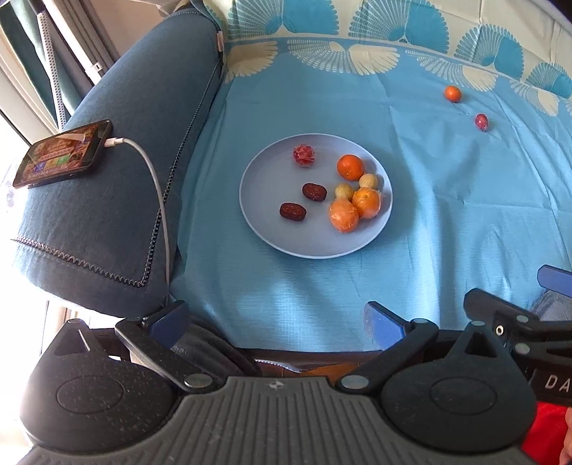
How far back from the lens is the phone located at (62,153)?
a) 0.23m b) 0.14m c) 0.36m
a)
Quick one: depth of point (477,328)?
a) 0.13m b) 0.08m
b)
Is the patterned cloth located at (429,214) more remote from the camera than the blue sofa armrest located at (118,178)?
a) No b) Yes
b)
What's the length of the vector from the phone located at (62,153) to the patterned cloth located at (429,214)?
a) 0.13m b) 0.25m c) 0.90m d) 0.47m
d)
